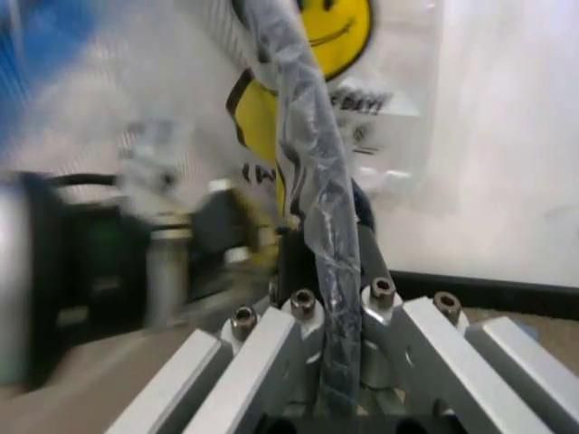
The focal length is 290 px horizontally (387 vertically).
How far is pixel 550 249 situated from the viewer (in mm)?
442

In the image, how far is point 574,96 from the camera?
0.352 m

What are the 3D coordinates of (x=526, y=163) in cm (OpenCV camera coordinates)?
(33.1, -5.6, 39.8)

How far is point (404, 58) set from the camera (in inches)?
13.93

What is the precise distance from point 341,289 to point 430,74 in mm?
326

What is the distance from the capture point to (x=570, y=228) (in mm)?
421

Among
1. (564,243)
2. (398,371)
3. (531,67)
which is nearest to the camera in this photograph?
(398,371)

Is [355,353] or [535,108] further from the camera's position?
[535,108]

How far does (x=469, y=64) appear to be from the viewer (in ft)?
1.199

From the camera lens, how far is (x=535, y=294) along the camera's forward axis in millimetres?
476

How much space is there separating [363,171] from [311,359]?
1.225 ft

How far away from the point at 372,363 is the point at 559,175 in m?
0.464

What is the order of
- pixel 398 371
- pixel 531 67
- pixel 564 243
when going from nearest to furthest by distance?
pixel 398 371
pixel 531 67
pixel 564 243

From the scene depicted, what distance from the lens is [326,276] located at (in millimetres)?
95

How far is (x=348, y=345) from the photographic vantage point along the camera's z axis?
0.093 meters

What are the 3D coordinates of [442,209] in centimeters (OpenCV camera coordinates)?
(24.6, -1.0, 45.8)

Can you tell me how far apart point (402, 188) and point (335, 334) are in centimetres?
36.4

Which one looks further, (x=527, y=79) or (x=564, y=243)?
(x=564, y=243)

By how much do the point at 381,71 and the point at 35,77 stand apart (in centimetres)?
35.1

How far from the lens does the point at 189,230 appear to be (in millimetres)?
146

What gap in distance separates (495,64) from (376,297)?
38.7 centimetres

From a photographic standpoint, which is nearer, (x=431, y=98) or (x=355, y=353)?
(x=355, y=353)

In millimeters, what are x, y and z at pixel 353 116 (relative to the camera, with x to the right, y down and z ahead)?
(93, -107, 411)
